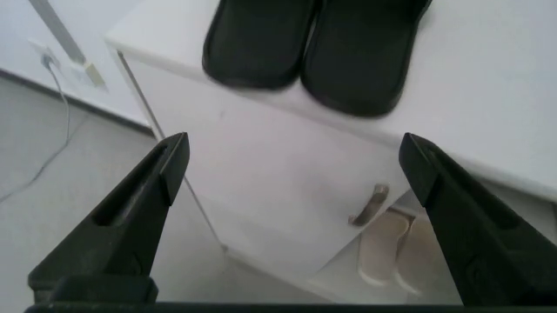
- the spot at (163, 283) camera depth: 0.706 meters.
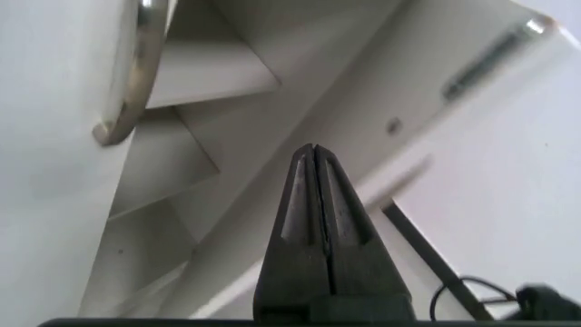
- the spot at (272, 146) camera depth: 0.422 meters.
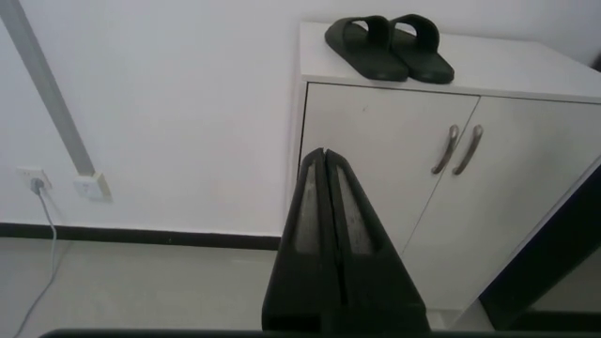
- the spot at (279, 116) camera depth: 0.659 meters.
